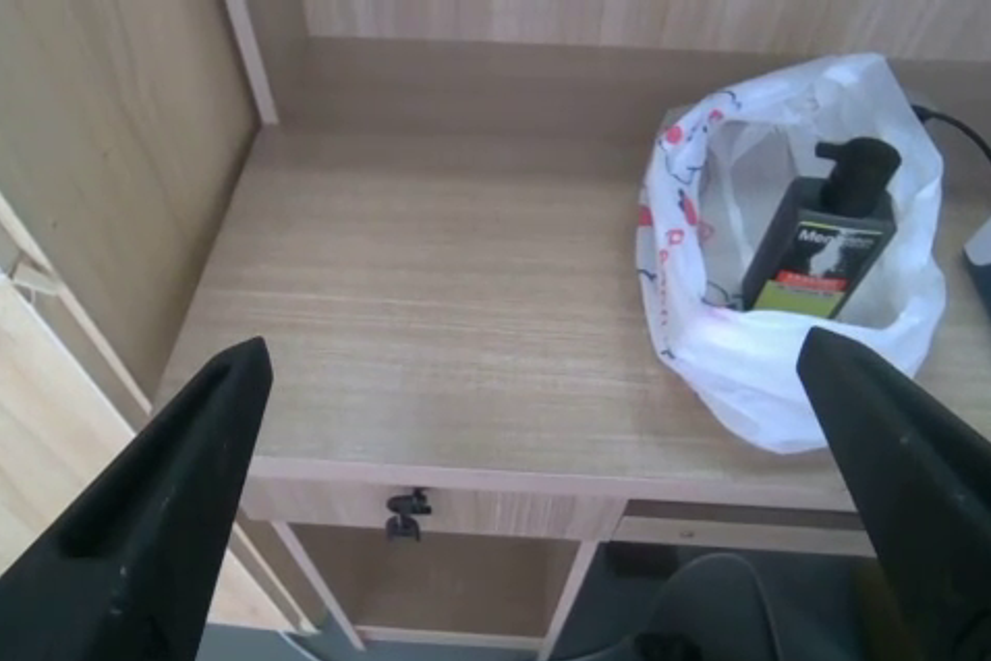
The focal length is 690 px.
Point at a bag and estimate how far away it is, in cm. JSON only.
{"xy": [732, 148], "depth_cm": 55.5}
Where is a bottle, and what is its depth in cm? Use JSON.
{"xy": [834, 224], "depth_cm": 40.2}
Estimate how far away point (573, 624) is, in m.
1.05
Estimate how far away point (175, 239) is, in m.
0.49
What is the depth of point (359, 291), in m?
0.49
